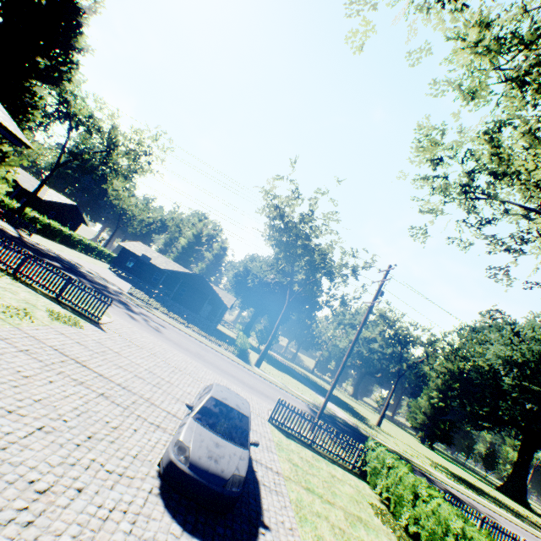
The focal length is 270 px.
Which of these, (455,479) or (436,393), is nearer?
(455,479)

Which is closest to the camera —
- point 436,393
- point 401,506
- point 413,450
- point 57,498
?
point 57,498

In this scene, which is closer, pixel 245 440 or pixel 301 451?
pixel 245 440

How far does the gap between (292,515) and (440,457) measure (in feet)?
216

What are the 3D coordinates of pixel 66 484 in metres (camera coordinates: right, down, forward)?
(-3.40, 3.57, 4.51)

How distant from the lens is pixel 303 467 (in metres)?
10.8

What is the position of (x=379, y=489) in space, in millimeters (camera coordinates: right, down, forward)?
(4860, 9814, 12102)

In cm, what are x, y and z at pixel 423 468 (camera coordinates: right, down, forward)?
(1520, 1975, 2695)

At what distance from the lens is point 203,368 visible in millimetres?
16547

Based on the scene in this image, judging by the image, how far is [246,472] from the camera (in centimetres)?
608

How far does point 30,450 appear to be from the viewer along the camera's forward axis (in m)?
4.75

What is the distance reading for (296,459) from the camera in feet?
36.6

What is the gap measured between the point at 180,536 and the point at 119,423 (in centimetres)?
321

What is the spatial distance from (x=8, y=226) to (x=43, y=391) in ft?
101

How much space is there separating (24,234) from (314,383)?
52.1 metres

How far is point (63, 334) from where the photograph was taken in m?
10.2

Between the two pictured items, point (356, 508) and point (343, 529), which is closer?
point (343, 529)

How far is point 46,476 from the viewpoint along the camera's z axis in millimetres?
4453

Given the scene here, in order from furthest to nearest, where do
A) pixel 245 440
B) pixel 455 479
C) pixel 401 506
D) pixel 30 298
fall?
pixel 455 479 → pixel 30 298 → pixel 401 506 → pixel 245 440

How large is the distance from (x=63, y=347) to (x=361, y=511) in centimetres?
1206

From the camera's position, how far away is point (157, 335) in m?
18.6

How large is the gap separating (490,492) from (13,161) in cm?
7074

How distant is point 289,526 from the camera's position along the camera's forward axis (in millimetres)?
6742
